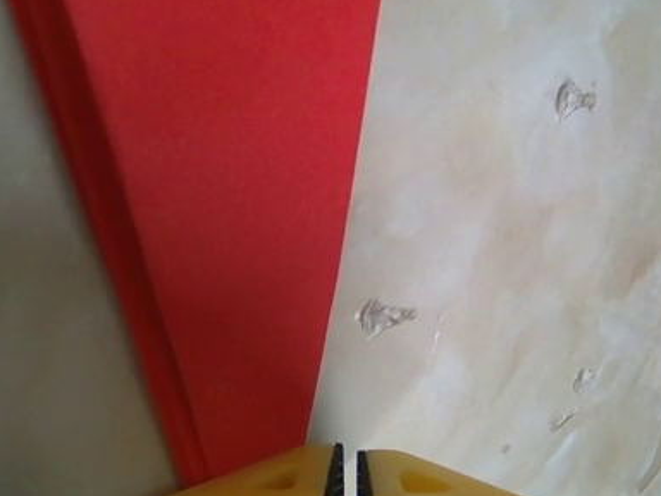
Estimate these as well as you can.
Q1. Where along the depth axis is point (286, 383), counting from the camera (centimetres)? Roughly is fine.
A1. Looks like 8 cm.

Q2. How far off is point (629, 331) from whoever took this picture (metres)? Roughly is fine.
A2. I'd say 0.17 m.

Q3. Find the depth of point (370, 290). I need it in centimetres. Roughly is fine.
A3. The camera is 9 cm from point (370, 290).

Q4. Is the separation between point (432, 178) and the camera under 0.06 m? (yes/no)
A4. no

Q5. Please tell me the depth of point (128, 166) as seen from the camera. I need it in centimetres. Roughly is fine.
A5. The depth is 6 cm.

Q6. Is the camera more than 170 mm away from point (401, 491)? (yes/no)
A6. no

